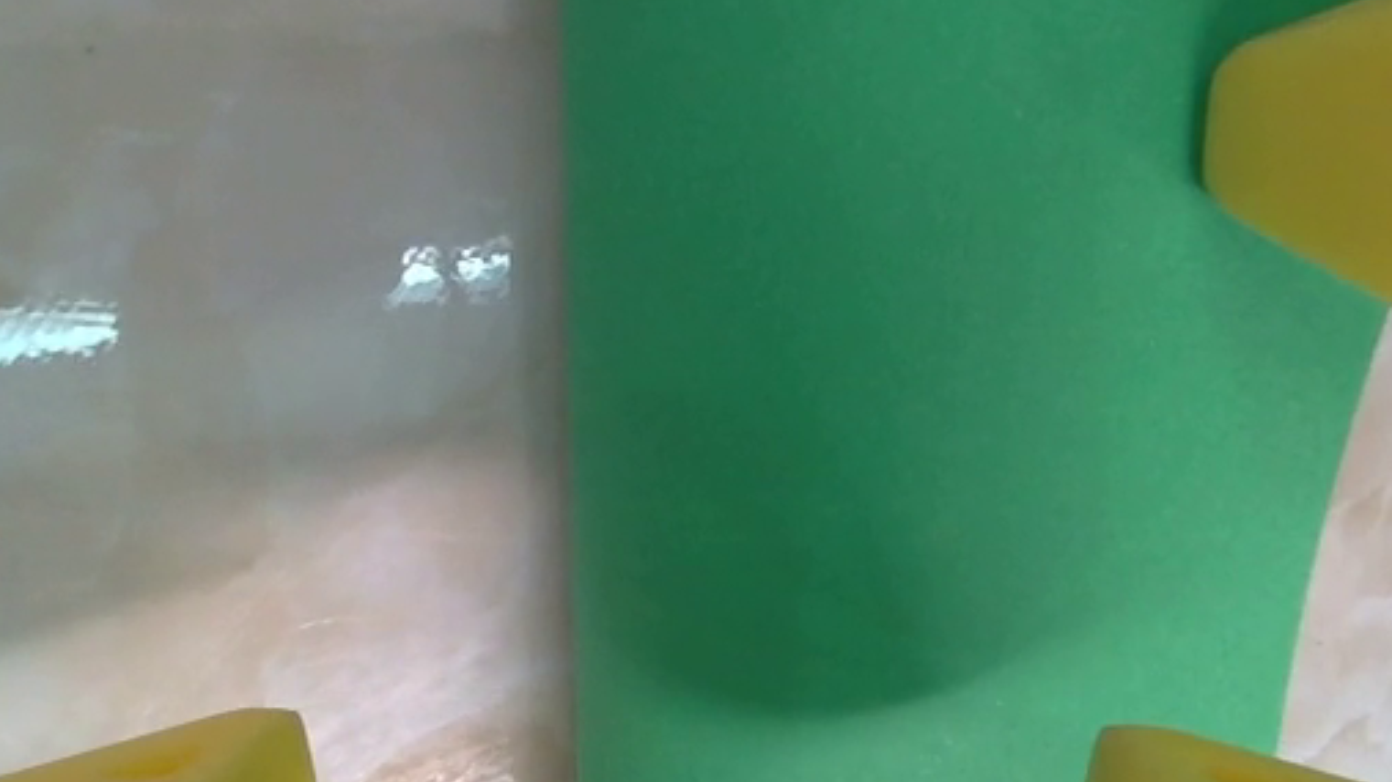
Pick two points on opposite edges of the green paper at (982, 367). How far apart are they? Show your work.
Physical size ≈ 9.0 cm
Opposite edges: (569, 367), (1365, 367)
Size in pixels = 1365 − 569 = 796 px
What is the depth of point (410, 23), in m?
0.110
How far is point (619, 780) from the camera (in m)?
0.124
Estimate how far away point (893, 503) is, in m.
0.117
